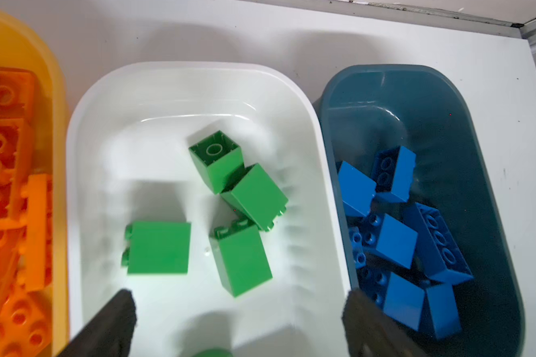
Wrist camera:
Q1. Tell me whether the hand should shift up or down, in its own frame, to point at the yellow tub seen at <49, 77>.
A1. Up.

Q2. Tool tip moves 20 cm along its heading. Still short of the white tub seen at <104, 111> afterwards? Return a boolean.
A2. False

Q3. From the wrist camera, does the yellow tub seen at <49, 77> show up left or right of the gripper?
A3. Left.

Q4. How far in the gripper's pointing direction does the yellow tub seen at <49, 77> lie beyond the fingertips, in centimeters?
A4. About 9.4 cm.

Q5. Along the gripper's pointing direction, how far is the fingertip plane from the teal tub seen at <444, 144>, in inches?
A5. About 7.0 in.

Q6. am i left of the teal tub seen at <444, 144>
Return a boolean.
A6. True

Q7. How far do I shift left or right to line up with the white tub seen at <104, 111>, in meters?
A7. 0.082 m to the left.

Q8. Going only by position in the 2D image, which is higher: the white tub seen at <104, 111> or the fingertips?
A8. The white tub seen at <104, 111>.

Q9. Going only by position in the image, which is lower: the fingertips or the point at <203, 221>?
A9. The fingertips.

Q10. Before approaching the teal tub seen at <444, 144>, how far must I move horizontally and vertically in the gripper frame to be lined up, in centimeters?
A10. 20.8 cm to the right, then 3.2 cm down.

